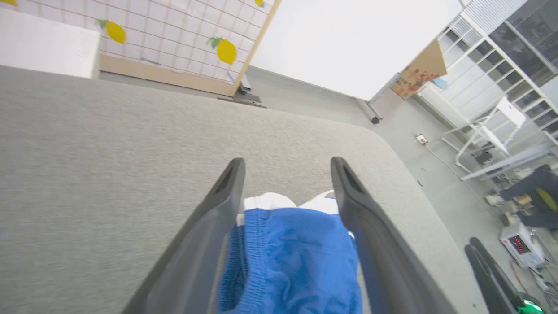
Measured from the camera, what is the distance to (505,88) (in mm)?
2412

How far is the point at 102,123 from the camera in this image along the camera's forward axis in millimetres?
239

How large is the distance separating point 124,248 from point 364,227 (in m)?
0.202

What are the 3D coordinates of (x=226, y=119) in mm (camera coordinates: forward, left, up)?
(349, 85, 61)

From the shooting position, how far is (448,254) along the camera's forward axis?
1.508 ft

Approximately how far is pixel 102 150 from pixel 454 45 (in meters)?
3.331

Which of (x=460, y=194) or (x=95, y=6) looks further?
(x=460, y=194)

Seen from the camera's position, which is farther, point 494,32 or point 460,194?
point 494,32

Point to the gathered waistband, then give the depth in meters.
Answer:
(246, 246), 0.190 meters

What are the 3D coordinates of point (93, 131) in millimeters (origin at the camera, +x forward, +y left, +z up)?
(227, 200, 28)

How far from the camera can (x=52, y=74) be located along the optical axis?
0.245m

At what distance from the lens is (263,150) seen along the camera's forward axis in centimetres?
34.6

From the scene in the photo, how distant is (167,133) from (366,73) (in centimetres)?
144.6

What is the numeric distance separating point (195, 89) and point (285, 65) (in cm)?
51.4

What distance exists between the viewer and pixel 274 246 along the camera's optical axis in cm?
20.0

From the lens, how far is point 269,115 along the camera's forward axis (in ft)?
1.425

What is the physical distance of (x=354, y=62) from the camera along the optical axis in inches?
50.70

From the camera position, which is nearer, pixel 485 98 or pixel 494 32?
pixel 494 32
